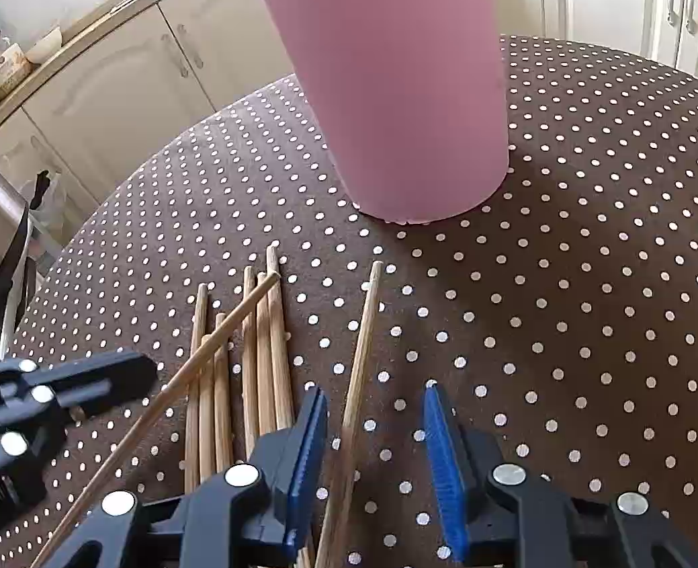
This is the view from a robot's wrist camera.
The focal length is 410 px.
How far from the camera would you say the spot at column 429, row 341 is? 14.7 cm
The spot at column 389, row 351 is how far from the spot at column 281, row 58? 117.4 cm
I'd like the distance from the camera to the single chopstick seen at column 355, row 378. 14.1 cm
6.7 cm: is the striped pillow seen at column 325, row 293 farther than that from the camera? striped pillow not visible
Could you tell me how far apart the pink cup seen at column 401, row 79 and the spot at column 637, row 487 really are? 15.1 cm
